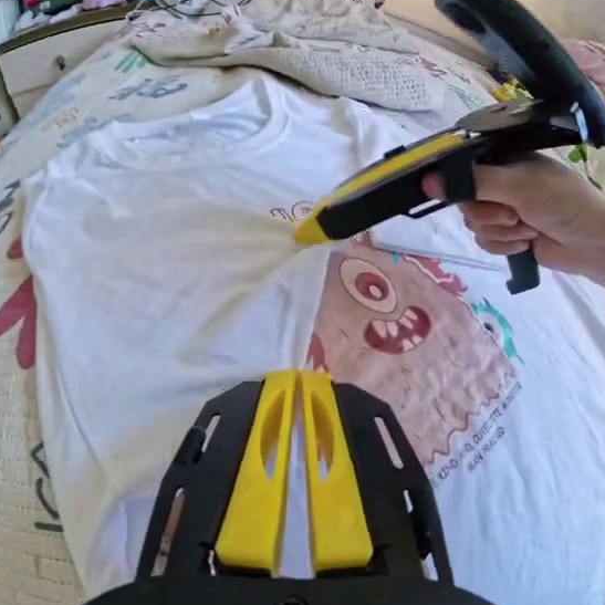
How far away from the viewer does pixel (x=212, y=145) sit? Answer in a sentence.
The distance between the lens and pixel (x=212, y=145) is 28.1 cm.
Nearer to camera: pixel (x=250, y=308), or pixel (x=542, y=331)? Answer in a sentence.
Between pixel (x=250, y=308) and pixel (x=542, y=331), the one more in the foreground is pixel (x=250, y=308).
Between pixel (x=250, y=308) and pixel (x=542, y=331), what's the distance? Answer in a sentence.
The distance from pixel (x=250, y=308) to pixel (x=542, y=331) is 27.2 cm.
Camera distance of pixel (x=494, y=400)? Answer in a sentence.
The distance between the lens and pixel (x=494, y=400) is 19.8 cm.
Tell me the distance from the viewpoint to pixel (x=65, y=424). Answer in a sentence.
The depth of pixel (x=65, y=424) is 14.0 cm.
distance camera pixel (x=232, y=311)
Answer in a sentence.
In this image, the depth of pixel (x=232, y=311) is roughly 19.3 cm.
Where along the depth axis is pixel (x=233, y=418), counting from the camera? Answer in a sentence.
Pixel (x=233, y=418) is at a depth of 9.0 cm.
